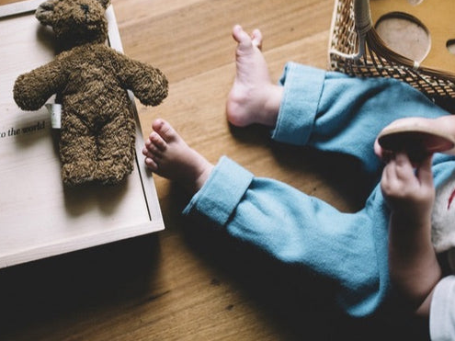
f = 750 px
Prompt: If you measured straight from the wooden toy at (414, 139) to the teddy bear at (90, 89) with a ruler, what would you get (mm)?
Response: 372 mm

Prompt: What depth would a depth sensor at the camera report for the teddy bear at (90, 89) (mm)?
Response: 865 mm

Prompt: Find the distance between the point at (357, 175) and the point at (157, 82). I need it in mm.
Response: 308 mm

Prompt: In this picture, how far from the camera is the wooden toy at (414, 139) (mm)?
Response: 832 mm

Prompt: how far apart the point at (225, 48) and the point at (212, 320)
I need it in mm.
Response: 367 mm

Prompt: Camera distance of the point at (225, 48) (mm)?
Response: 1031 mm

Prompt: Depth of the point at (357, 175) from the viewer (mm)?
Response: 1001 mm

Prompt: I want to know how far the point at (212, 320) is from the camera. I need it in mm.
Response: 968 mm

